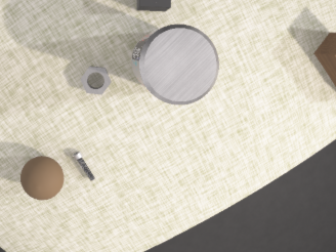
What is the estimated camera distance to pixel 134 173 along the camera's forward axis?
1.288 ft

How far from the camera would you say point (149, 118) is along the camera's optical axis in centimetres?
37.7

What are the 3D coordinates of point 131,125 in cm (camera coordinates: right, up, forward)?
(-4.7, 0.1, 37.5)

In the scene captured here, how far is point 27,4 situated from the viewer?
0.312 meters

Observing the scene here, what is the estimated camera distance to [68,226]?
395 mm

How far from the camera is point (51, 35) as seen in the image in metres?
0.328

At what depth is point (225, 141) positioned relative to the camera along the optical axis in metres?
0.406

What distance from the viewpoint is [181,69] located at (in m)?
0.258

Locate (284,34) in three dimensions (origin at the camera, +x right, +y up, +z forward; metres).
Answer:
(0.167, 0.130, 0.383)

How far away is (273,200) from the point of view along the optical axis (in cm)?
161.5

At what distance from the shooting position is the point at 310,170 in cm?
161.5
